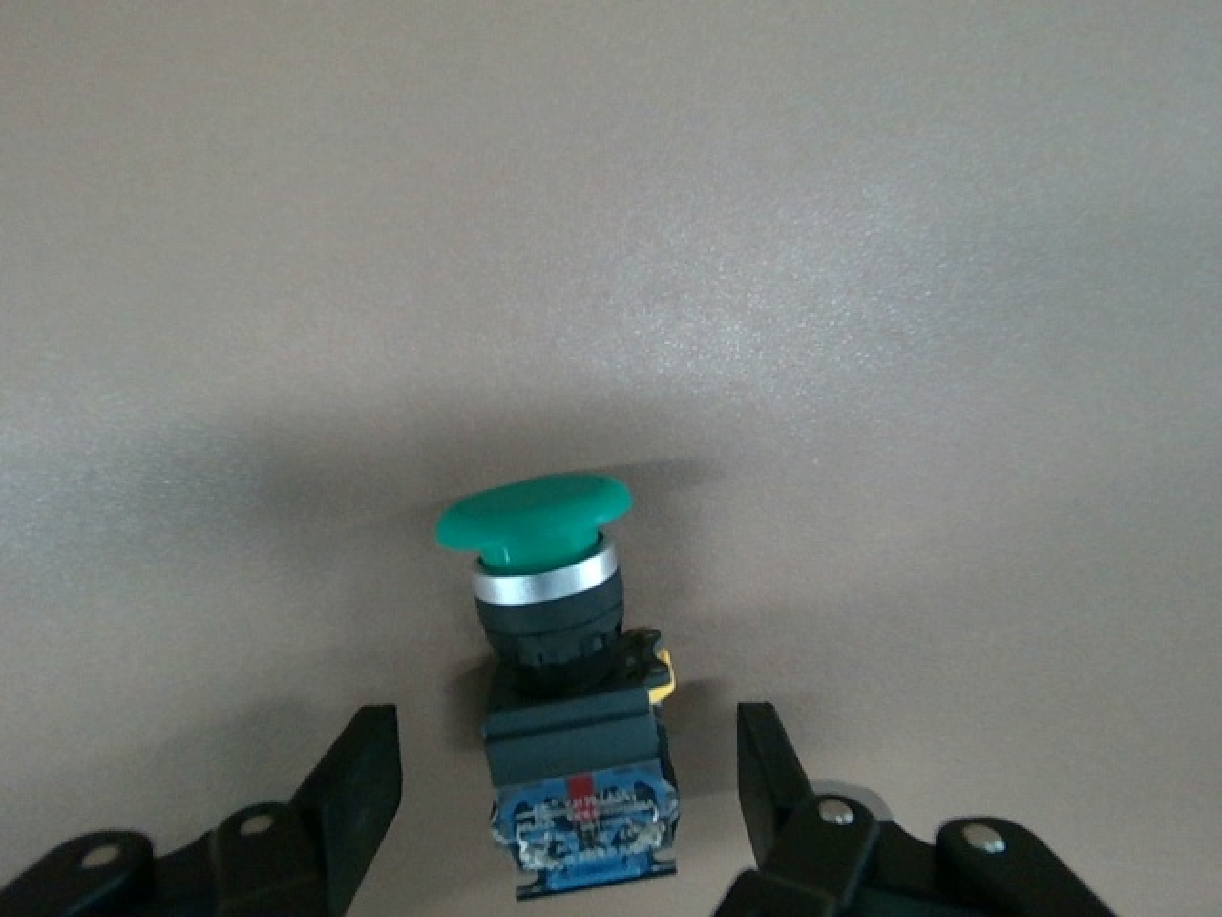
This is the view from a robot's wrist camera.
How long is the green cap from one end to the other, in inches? about 1.5 in
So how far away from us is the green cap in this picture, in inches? about 5.5 in
